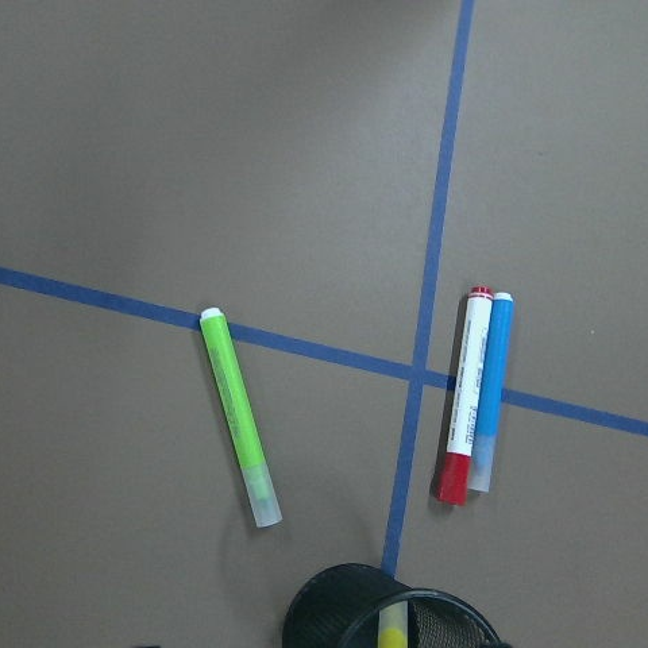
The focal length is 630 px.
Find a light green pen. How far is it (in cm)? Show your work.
Position in the image: (213, 324)
Edges: (208, 308), (269, 524)
Size in the image = √((269 − 208)² + (524 − 308)²) = 224 px
Real size ≈ 13.2 cm
Depth = focal length × real size ÷ size in the image = 630 × 13.2 ÷ 224 = 37.1 cm
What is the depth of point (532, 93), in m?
0.476
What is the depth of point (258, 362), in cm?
39.4
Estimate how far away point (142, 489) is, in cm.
36.5
